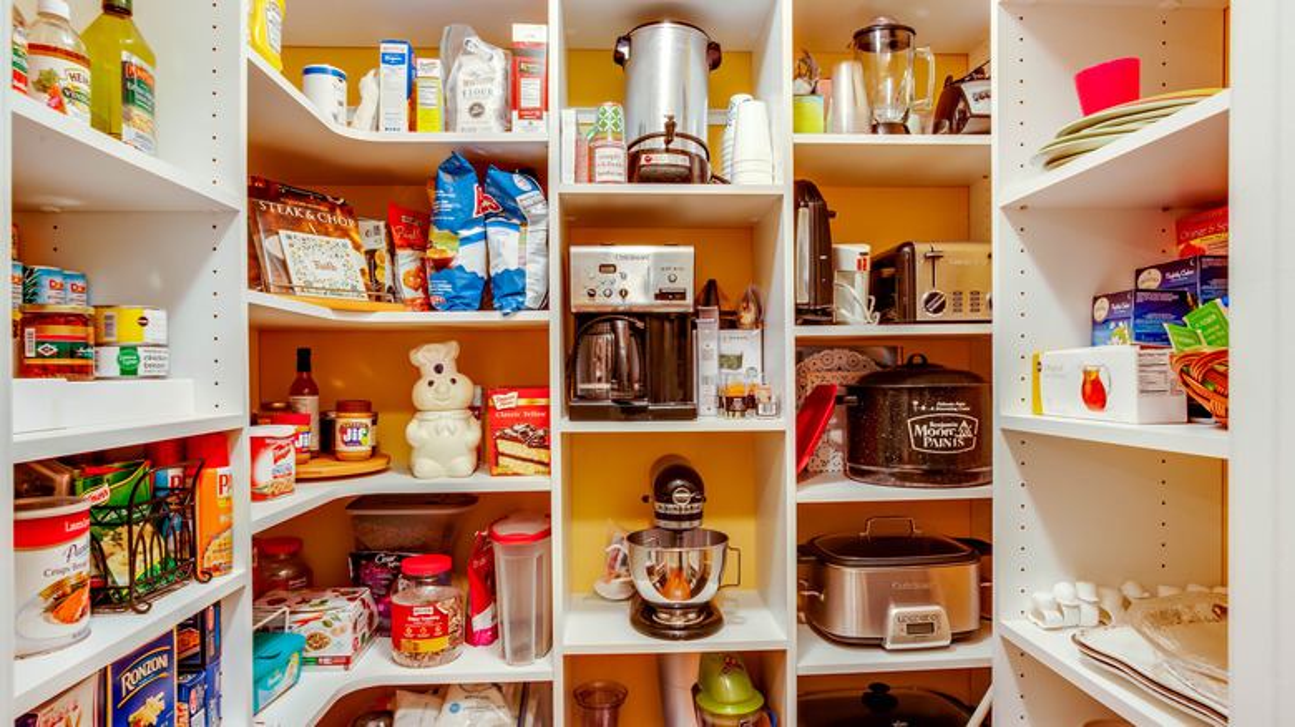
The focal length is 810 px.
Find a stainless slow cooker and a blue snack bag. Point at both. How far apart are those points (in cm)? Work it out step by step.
Stainless slow cooker: pixel (890, 586), depth ≈ 167.7 cm
Blue snack bag: pixel (457, 239), depth ≈ 169.2 cm
Difference in the image plane ≈ 114.9 cm
Depth difference = 169.2 - 167.7 = 1.5 cm
Straight-line distance = sqrt(difference in the image plane^2 + depth difference^2) = sqrt(114.9^2 + 1.5^2) = 114.9 cm
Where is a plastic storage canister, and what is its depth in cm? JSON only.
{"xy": [523, 585], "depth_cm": 169.7}
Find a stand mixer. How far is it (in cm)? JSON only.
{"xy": [678, 560], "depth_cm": 167.7}
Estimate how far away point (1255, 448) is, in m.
0.870
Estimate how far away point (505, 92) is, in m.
1.697
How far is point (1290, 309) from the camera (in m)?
0.839
